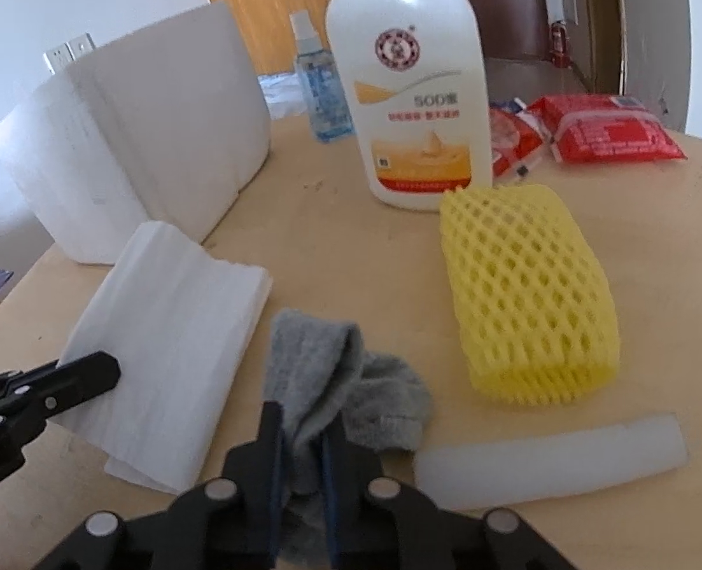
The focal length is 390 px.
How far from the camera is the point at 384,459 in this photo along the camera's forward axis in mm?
132

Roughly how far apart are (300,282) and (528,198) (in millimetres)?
129

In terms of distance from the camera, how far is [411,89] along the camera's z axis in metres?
0.181

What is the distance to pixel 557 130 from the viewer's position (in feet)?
0.827

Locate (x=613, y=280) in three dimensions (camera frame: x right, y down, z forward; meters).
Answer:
(0.137, -0.005, 0.169)

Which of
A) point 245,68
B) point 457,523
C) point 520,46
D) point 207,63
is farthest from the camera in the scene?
point 520,46

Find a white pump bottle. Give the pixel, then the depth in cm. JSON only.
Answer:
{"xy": [410, 90], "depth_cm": 18.2}

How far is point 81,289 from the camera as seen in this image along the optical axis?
0.897 ft

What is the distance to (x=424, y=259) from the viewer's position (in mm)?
208

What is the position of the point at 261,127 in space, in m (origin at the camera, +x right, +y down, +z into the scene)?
(-0.078, -0.145, 0.330)

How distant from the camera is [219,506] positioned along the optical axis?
0.067 metres

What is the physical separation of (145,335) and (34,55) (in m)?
1.178

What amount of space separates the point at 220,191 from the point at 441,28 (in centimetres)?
20.1

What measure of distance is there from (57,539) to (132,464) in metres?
0.068

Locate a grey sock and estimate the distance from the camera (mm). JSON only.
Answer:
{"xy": [337, 383], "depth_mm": 113}

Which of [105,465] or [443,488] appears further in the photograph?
[105,465]

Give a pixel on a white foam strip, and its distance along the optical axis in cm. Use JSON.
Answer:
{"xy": [548, 460], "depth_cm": 11.2}

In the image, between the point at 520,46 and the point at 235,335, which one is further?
the point at 520,46

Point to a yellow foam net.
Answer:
[528,293]

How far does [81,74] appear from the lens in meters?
0.154

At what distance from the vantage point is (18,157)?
209 millimetres

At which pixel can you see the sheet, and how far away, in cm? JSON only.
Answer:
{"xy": [172, 338], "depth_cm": 16.8}
